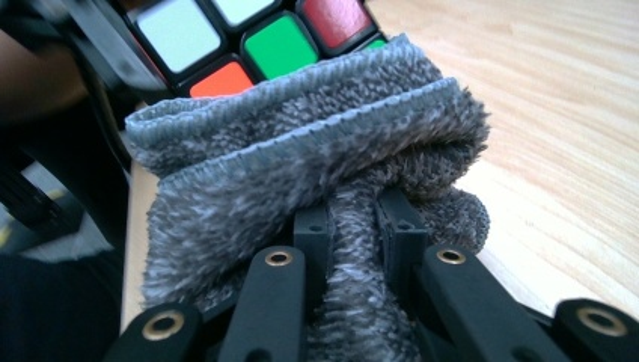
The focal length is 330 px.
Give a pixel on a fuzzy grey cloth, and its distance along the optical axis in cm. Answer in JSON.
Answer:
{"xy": [302, 174], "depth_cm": 7.9}

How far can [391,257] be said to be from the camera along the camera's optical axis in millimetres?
76

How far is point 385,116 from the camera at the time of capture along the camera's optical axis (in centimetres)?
8.2

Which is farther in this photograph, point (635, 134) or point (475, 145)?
point (635, 134)

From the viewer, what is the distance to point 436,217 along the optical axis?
0.343ft

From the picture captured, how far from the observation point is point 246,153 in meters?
0.077

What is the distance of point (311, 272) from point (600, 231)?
18.4cm

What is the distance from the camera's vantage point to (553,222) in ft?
0.604

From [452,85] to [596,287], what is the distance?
0.141 m

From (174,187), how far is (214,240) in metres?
0.016

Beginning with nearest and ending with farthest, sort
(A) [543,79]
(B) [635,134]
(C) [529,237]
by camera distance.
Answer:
(C) [529,237] → (B) [635,134] → (A) [543,79]

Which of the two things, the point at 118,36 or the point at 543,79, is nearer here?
the point at 118,36

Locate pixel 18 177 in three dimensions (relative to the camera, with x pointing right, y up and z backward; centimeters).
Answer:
(-97.5, 1.1, -105.7)

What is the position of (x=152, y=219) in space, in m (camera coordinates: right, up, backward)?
(-0.041, -0.010, -0.080)

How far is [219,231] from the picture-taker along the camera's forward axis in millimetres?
78

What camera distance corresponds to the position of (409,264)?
0.075 m

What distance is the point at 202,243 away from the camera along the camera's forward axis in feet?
0.254
